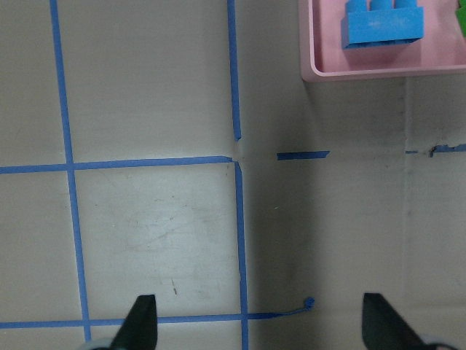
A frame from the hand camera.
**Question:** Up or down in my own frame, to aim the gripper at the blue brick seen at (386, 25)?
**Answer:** Up

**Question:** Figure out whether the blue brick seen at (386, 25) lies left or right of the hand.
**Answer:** Right

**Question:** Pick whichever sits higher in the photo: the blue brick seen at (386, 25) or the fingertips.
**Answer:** The blue brick seen at (386, 25)

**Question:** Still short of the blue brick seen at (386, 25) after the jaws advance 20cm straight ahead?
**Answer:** Yes

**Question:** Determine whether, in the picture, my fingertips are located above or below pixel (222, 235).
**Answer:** Below

